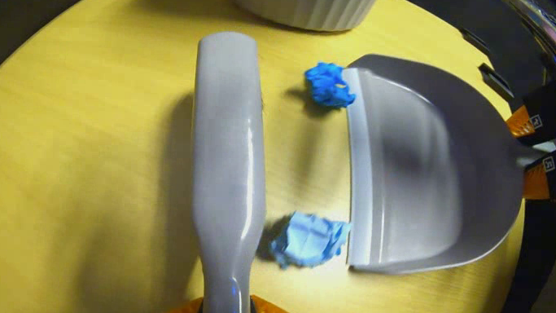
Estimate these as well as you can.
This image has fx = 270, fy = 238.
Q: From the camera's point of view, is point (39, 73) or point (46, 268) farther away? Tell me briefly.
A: The farther one is point (39, 73).
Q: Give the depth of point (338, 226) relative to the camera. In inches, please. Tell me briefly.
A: Looks like 6.5 inches.
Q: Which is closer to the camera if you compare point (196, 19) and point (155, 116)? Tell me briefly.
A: That would be point (155, 116).
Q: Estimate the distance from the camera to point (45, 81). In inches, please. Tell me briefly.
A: It's roughly 7.1 inches from the lens.
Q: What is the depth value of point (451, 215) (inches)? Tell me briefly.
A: Approximately 8.0 inches.
